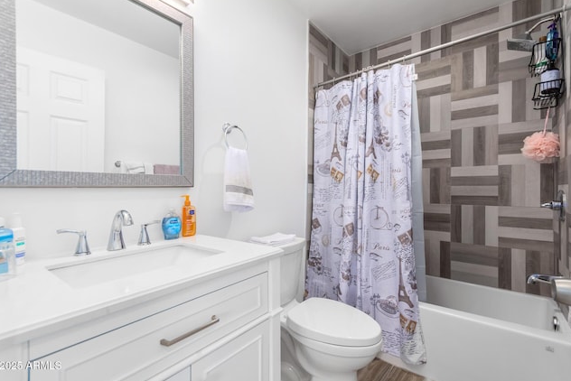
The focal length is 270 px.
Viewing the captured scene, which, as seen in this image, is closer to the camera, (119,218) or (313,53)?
(119,218)

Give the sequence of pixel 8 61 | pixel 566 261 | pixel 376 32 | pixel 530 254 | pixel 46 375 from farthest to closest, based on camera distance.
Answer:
pixel 376 32
pixel 530 254
pixel 566 261
pixel 8 61
pixel 46 375

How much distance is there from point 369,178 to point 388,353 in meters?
1.12

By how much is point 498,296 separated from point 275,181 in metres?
1.75

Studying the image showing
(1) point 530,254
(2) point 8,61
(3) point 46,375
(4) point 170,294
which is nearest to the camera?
(3) point 46,375

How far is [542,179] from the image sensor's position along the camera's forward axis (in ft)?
5.97

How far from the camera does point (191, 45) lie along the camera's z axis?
131cm

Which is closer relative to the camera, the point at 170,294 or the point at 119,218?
the point at 170,294

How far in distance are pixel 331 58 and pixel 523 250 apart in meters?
2.14

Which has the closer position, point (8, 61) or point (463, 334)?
point (8, 61)

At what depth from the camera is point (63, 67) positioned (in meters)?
0.95

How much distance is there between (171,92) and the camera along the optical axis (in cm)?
125

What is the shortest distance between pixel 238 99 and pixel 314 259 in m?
1.30

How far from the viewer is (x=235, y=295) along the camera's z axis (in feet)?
2.83

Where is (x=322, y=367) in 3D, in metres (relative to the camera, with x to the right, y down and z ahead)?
(0.18, 0.84, 1.28)

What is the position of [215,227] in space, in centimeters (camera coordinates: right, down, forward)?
(-38, 20, 145)

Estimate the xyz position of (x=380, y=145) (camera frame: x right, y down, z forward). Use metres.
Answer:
(0.63, -0.30, 1.78)

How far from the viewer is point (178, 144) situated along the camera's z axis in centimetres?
128

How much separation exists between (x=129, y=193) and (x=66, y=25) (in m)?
0.64

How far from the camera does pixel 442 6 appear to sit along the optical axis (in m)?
2.02

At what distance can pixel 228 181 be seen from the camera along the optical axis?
1394mm

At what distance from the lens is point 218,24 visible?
1461mm

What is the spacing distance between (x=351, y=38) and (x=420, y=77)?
71cm
